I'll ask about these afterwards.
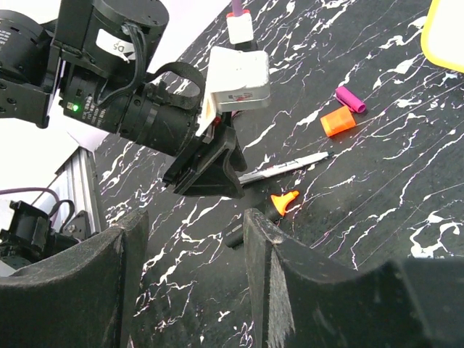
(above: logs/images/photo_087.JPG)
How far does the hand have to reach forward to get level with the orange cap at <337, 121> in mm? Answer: The gripper's remaining advance to be level with the orange cap at <337, 121> is 177 mm.
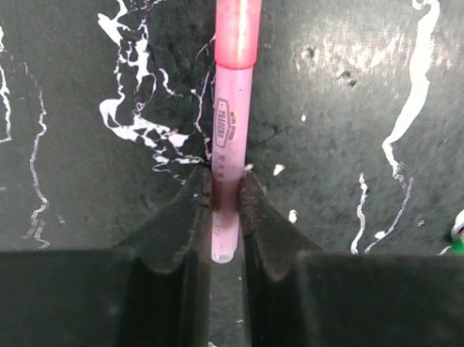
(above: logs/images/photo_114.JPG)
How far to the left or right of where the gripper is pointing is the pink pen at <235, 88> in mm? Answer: Laterally, the pink pen at <235, 88> lies away from the gripper tips by 3 mm right.
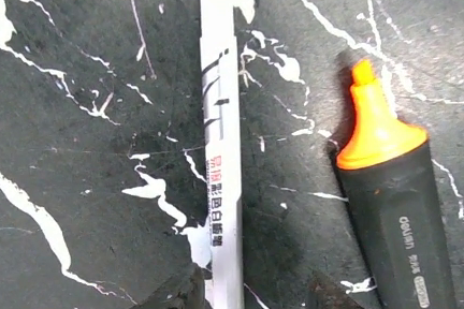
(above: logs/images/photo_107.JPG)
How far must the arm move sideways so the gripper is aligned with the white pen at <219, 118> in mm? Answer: To line the gripper up with the white pen at <219, 118>, it needs to move 9 mm left.
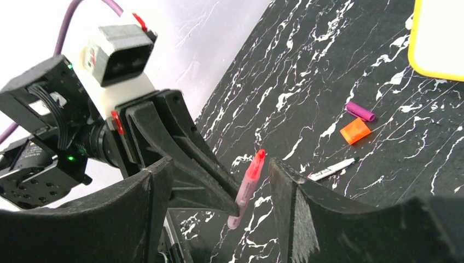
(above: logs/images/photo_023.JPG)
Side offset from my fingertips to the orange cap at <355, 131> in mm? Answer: Laterally, the orange cap at <355, 131> lies away from the gripper tips by 173 mm right.
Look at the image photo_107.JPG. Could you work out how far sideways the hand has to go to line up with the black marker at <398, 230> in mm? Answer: In the left-right direction, the black marker at <398, 230> is displaced from the claw by 45 mm right.
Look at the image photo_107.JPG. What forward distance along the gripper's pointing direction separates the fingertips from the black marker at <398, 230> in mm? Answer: In the gripper's forward direction, the gap from the tips to the black marker at <398, 230> measures 7 mm.
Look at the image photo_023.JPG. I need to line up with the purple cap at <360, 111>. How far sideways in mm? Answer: I need to move sideways to line up with the purple cap at <360, 111>, and the move is 185 mm right.
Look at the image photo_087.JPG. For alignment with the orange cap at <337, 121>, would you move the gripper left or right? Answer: Aligning the TCP with the orange cap at <337, 121> requires a shift to the right.
